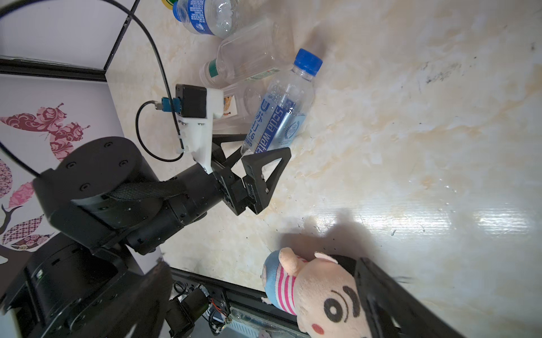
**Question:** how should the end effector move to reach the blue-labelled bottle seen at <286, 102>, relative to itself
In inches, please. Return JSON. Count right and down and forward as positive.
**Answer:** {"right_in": 1.3, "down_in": -1.6, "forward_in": 7.0}

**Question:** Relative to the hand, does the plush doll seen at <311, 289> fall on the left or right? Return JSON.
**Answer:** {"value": "right"}

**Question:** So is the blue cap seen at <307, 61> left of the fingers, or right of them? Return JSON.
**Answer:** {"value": "right"}

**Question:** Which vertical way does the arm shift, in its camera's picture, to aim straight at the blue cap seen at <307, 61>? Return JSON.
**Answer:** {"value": "up"}

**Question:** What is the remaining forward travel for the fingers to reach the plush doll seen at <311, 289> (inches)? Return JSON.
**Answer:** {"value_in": 3.2}

